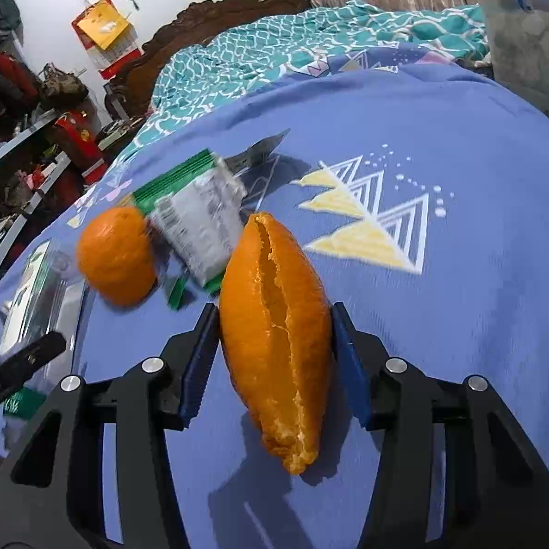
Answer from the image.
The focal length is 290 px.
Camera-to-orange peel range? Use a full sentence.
The estimated depth of the orange peel from the camera is 3.7 in.
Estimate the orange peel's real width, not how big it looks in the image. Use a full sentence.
The physical width of the orange peel comes out to 1.7 in.
